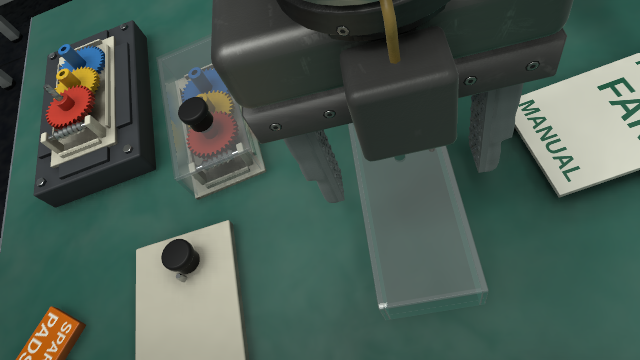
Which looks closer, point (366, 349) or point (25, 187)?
point (366, 349)

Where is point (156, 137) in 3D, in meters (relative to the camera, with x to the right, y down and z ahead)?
(-0.143, -0.037, 0.394)

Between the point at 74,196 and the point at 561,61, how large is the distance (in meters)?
0.396

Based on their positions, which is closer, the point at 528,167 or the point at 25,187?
the point at 528,167

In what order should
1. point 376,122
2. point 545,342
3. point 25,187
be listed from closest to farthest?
point 376,122 → point 545,342 → point 25,187

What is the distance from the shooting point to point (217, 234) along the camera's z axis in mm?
322

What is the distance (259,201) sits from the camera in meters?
0.336

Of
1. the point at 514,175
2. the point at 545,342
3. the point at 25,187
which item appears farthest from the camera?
the point at 25,187

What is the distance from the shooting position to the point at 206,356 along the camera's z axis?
28.2 centimetres

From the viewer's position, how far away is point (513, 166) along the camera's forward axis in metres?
0.299

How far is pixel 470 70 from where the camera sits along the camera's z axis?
152mm

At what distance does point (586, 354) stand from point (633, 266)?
0.189ft

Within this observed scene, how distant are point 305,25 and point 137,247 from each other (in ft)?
0.887

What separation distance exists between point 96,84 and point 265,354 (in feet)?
0.885

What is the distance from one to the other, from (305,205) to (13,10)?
2.420 meters

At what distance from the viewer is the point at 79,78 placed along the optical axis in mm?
394

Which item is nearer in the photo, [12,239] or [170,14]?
[12,239]

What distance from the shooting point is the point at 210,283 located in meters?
0.305

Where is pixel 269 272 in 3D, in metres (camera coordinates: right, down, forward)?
(-0.034, 0.063, 0.307)

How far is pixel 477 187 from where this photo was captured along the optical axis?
299 millimetres

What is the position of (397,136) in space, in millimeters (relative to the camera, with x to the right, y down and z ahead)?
(25, -14, 143)

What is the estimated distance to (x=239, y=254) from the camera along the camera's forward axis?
31.9 centimetres

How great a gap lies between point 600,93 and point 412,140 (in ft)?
0.699
